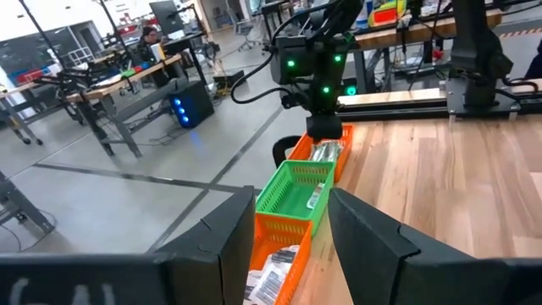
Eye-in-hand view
Depth-wise, the spot at pixel column 227, row 69 exceeds the spot at pixel column 500, row 111 by 15.5 ft.
The spot at pixel column 457, row 217 appears at a camera distance of 1.3 ft.
The distance from the camera to the spot at pixel column 29, row 147 exceeds that to the spot at pixel column 220, row 130 by 5.2 ft.
Measured from the camera, the spot at pixel column 352, row 69 is 7.2 ft away.
The real-world distance between the spot at pixel column 29, row 147 and the spot at pixel column 220, row 130 is approximately 13.3 ft.
Measured in 3D, the distance from the spot at pixel column 500, row 111 to the spot at pixel column 352, row 69 is 5.7 ft.
